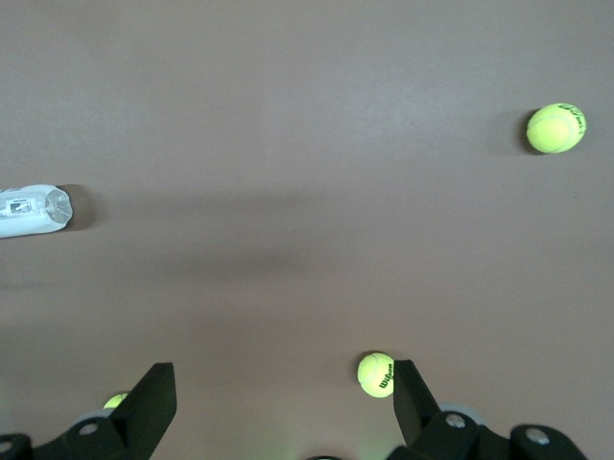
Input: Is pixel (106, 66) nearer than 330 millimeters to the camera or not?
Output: No
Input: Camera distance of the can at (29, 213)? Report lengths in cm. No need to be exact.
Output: 54 centimeters or so.
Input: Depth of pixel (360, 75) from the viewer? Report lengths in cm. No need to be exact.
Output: It's 54 centimeters away.
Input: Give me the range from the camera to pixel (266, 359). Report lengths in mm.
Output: Estimated at 658 millimeters.
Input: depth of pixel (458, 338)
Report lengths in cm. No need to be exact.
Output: 63 centimeters or so.
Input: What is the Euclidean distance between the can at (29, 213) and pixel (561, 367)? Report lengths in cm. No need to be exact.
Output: Roughly 89 centimeters in a straight line.
